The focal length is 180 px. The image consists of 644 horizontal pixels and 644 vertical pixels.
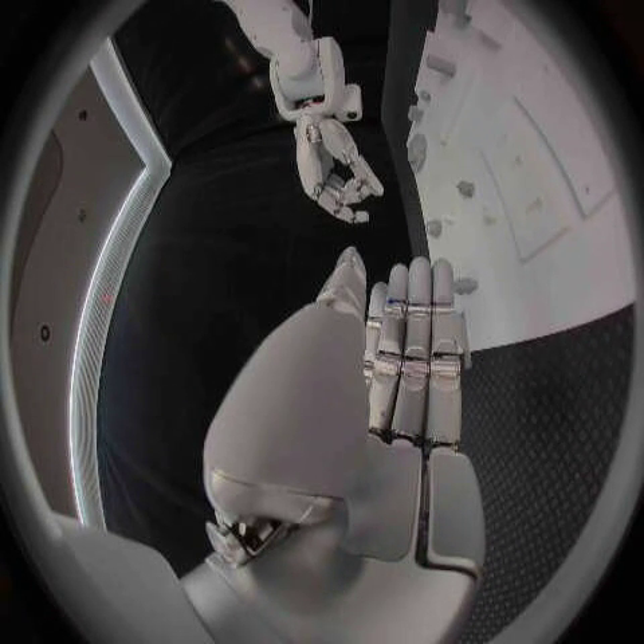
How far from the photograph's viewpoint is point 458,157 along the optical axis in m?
0.17

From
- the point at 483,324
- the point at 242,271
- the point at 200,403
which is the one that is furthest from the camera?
the point at 242,271

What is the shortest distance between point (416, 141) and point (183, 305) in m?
0.96

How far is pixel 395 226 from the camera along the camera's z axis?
74.3 centimetres

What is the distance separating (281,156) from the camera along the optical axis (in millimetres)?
896

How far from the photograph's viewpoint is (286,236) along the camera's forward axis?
0.75 meters

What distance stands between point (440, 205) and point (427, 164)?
0.344 feet

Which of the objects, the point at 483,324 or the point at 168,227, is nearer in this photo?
the point at 483,324

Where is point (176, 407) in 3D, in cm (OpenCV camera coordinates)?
(-61.4, 28.1, 57.1)

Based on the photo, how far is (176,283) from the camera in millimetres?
722

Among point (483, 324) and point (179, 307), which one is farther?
point (179, 307)

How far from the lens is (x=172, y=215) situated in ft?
2.80

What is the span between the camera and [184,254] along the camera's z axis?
764 millimetres

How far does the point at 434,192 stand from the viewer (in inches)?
9.71

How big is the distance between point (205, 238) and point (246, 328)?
0.49m

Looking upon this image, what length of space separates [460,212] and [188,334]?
35.59 inches

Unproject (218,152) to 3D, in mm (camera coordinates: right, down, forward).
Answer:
(-780, -980, 969)

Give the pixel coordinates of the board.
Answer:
(535, 176)
